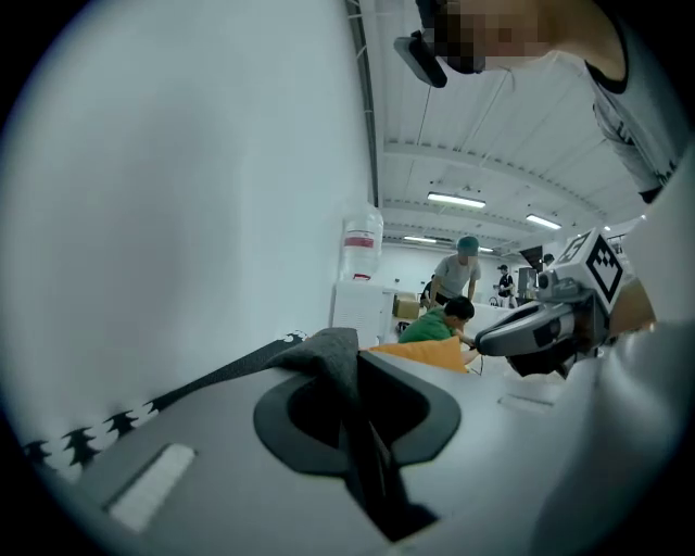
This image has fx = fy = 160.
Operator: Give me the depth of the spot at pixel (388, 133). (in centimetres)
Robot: About 171.2 centimetres
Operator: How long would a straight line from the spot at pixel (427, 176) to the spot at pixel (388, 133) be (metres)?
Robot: About 1.135 metres
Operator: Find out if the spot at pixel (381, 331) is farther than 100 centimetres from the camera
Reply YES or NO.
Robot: YES
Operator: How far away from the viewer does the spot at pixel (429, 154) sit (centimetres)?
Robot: About 180.5 centimetres
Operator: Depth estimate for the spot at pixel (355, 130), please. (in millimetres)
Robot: About 1097 millimetres
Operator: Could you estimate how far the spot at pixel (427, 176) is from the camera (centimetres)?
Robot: About 245.0 centimetres
